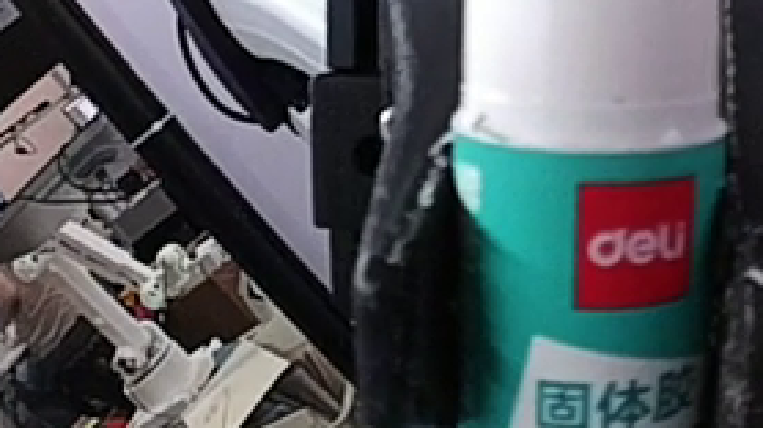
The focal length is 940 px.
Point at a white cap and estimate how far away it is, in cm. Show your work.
Position in the image: (588, 1)
Edges: (465, 24), (717, 24)
Size in pixels = 717 - 465 = 252 px
Real size ≈ 2.0 cm
Distance from the camera = focal length * real size / size in pixels = 940 * 2.0 / 252 = 7.5 cm
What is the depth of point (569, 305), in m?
0.07
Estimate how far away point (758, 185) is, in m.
0.08
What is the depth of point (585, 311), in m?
0.07
